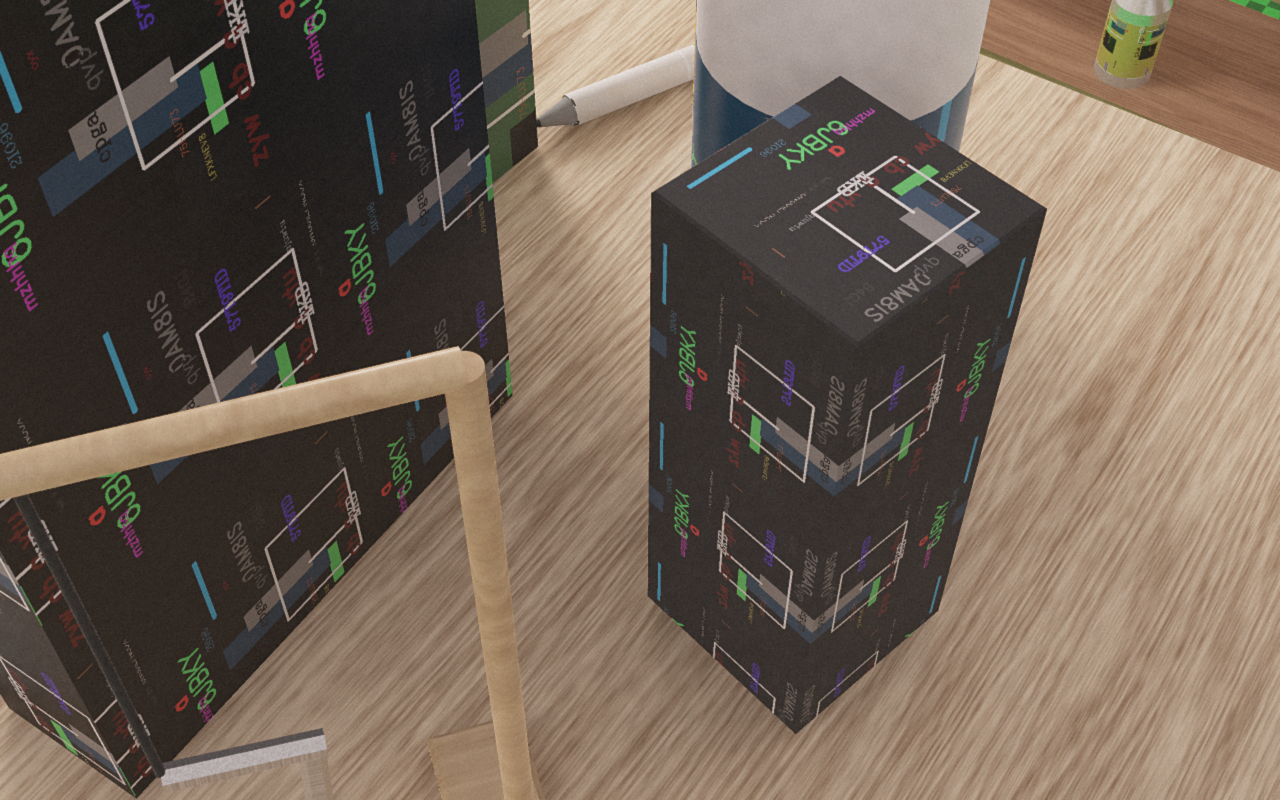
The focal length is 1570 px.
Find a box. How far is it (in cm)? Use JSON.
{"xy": [822, 386], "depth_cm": 38.4}
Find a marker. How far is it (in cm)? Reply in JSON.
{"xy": [621, 89], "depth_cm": 69.7}
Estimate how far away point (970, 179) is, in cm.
39.9
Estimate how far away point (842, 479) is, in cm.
40.5
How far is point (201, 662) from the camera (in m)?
0.490
